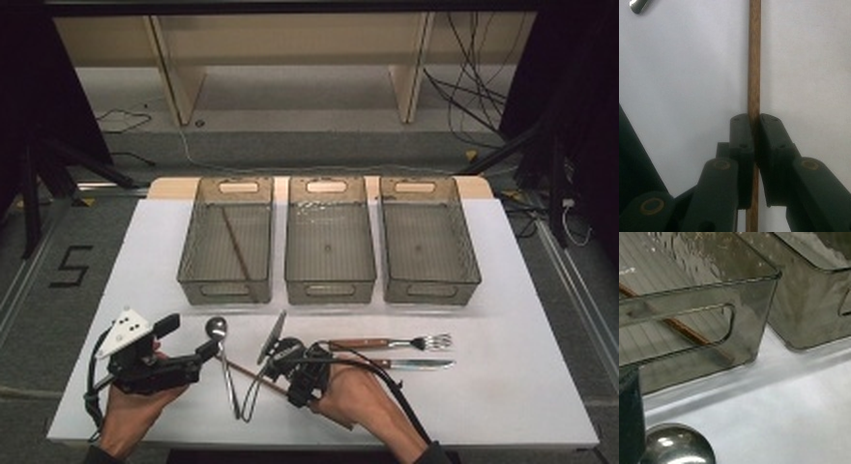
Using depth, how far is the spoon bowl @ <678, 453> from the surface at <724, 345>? 7.6 centimetres
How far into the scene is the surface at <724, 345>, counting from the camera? 24.1 centimetres
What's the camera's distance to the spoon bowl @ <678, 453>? 20.4 centimetres
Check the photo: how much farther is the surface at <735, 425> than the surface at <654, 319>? 3.0 centimetres
